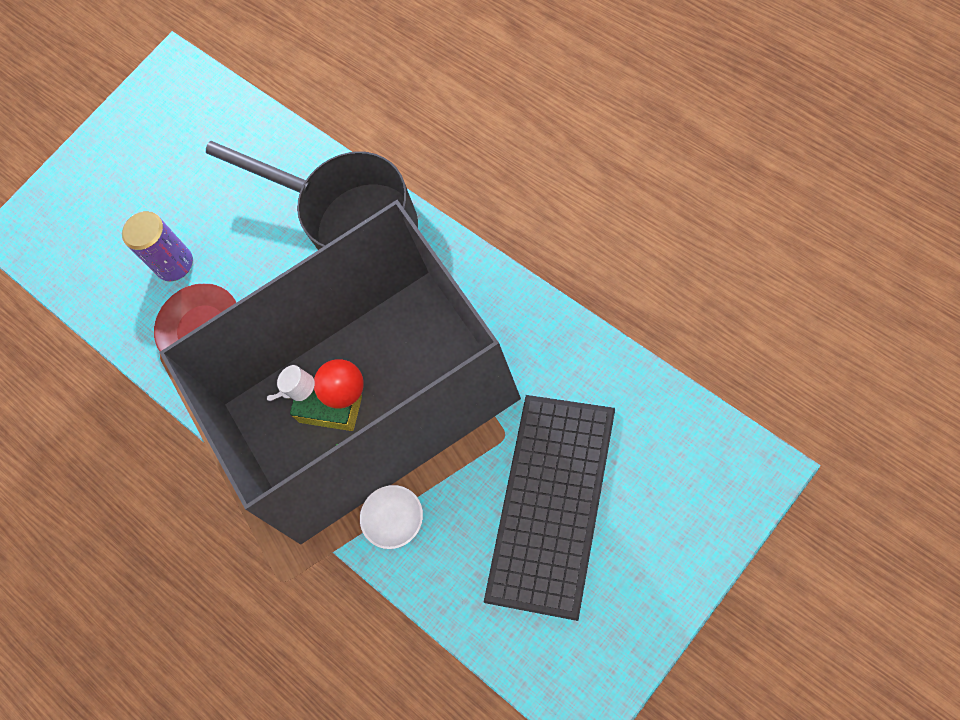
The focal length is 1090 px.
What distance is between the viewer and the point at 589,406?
1549 mm

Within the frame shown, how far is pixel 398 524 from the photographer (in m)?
1.543

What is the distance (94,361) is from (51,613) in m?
0.580

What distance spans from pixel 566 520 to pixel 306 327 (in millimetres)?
475

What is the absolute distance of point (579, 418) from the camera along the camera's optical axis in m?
1.545

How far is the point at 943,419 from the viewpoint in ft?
7.150

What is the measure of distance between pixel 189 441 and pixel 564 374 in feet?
3.793

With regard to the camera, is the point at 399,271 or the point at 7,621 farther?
the point at 7,621

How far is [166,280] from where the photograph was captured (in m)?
1.748

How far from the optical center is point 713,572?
1.453 m

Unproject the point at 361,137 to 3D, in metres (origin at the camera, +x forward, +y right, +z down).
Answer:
(2.649, -0.288, -0.541)

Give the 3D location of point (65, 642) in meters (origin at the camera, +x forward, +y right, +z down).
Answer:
(2.312, -0.880, 0.600)

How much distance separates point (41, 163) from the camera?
2.781 meters

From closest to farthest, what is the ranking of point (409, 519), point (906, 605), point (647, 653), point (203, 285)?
point (647, 653), point (409, 519), point (203, 285), point (906, 605)

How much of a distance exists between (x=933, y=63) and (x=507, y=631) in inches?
68.84

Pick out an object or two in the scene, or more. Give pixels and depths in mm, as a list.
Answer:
- keyboard (550,507): 1503 mm
- cylinder (295,383): 1512 mm

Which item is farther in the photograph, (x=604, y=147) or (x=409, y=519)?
(x=604, y=147)

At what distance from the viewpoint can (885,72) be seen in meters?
2.480
